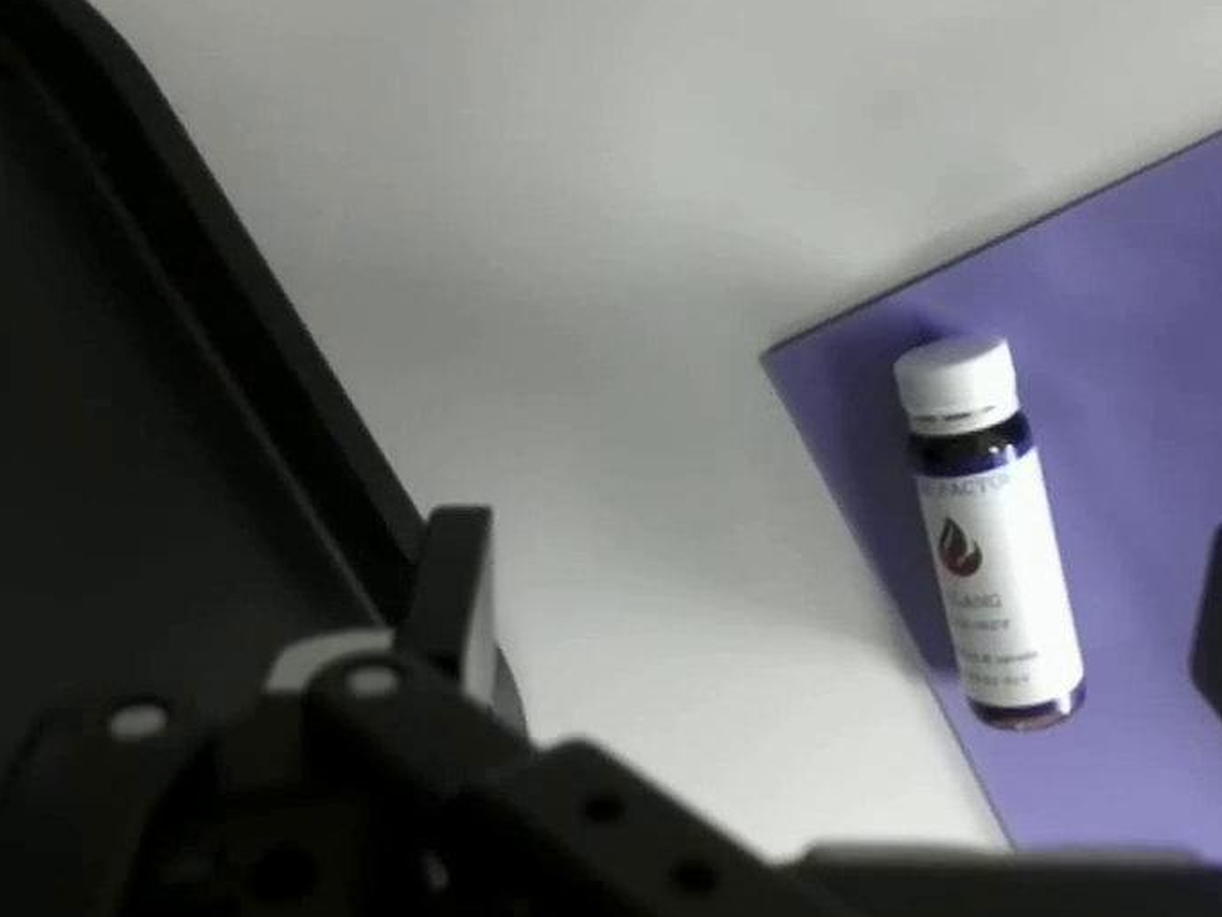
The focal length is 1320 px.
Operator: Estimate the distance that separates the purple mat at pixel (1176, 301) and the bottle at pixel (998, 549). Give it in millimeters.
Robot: They're about 60 mm apart.
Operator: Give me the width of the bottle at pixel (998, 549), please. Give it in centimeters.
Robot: roughly 2.4 cm
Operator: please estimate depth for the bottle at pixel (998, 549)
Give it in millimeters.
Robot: Somewhere near 248 mm.
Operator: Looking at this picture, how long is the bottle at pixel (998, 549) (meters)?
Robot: 0.079 m end to end.
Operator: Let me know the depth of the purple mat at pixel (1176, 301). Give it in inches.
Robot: Approximately 10.0 in.
